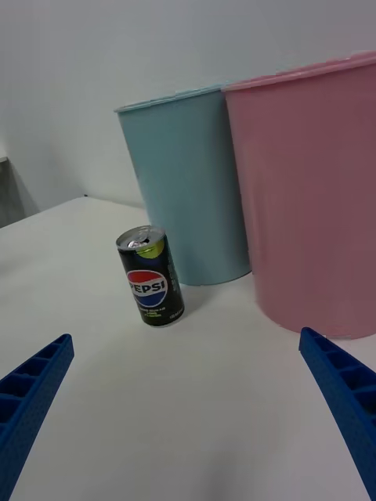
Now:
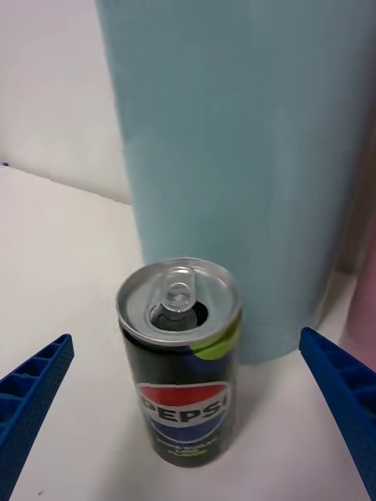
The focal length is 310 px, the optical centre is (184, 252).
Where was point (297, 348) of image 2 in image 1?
[230, 284]
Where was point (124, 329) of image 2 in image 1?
[118, 249]
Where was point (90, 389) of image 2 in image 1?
[117, 302]
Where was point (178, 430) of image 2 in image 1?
[144, 298]
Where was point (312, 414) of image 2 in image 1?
[223, 309]
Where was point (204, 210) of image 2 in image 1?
[159, 206]
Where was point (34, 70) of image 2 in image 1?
[98, 134]
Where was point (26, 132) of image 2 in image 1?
[94, 173]
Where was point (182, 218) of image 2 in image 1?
[153, 211]
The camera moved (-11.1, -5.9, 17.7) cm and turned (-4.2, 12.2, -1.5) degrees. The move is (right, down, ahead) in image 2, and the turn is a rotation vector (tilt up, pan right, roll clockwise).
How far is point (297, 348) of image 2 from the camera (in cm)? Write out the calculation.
In image 1: (230, 284)
Lens distortion: small
Corrected for the turn = (230, 284) rotated by (4.2, -12.2, 1.5) degrees = (163, 261)
Shift in x = 163 − 297 = -134 px
Pixels from centre = 163 − 184 = -21 px
Depth = (focal length × move right − pixels from centre × move ahead) / shift = (310 × (-11.1) − (-21) × 17.7) / (-134) = (-3441 − (-371.7)) / (-134) = -3069.3 / (-134) = 22.9 cm
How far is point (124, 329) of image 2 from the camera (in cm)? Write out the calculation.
In image 1: (118, 249)
Lens distortion: small
Corrected for the turn = (118, 249) rotated by (4.2, -12.2, 1.5) degrees = (45, 222)
Shift in y = 222 − 329 = -107 px
Pixels from centre = 222 − 252 = -30 px
Depth = (focal length × move down − pixels from centre × move ahead) / shift = (310 × (-5.9) − (-30) × 17.7) / (-107) = (-1829 − (-531)) / (-107) = -1298 / (-107) = 12.1 cm
